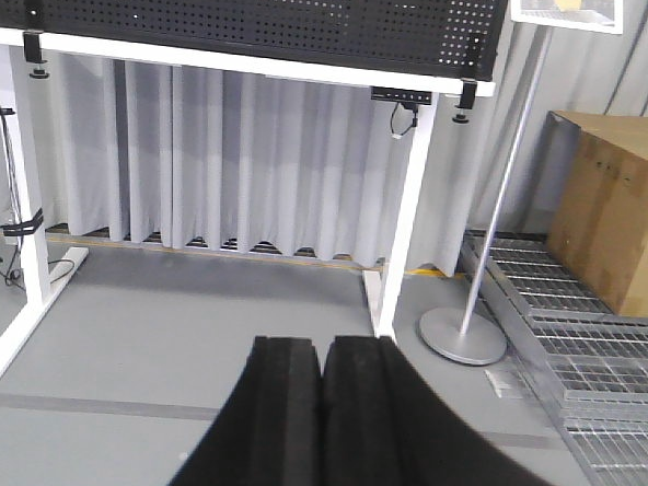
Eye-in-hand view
1. Which is farther out, point <114, 386> or point <83, 230>?
a. point <83, 230> b. point <114, 386>
a. point <83, 230>
2. am i right that point <34, 345> is further from camera than point <467, 155>
a. No b. Yes
a. No
3. I need to know which of point <536, 379> and point <239, 110> is farther from the camera.
a. point <536, 379> b. point <239, 110>
b. point <239, 110>
4. Looking at this photo, what's the depth of point <309, 209>?
a. 6.7 ft b. 13.6 ft c. 9.6 ft d. 19.4 ft
a. 6.7 ft
